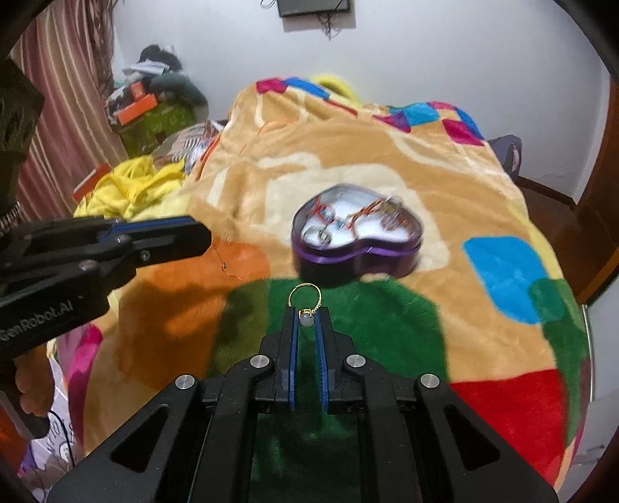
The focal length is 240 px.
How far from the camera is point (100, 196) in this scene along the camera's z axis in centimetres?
45.2

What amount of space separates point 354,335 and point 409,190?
0.596 ft

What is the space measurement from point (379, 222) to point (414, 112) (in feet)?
1.977

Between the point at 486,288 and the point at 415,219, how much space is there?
8.1 centimetres

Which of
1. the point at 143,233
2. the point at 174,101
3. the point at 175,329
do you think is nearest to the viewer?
the point at 143,233

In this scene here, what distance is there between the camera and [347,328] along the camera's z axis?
14.5 cm

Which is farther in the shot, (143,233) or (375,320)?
(375,320)

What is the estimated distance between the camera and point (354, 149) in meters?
0.287

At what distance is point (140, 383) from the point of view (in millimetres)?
111

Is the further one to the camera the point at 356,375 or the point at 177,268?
the point at 177,268

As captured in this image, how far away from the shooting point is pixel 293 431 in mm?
103

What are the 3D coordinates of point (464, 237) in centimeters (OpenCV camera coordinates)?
(15.1, -1.7, 18.5)

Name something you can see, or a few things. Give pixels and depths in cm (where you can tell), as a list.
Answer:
- purple heart-shaped box (356, 255): 15.5 cm
- gold ring (305, 300)
- bed blanket (348, 329)

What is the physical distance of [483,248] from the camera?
17.3 cm

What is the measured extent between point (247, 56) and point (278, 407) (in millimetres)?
1682

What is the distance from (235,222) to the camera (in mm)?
226

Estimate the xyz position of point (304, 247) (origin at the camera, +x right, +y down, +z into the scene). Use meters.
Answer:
(0.002, -0.006, 0.159)

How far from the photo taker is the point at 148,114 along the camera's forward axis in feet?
3.591
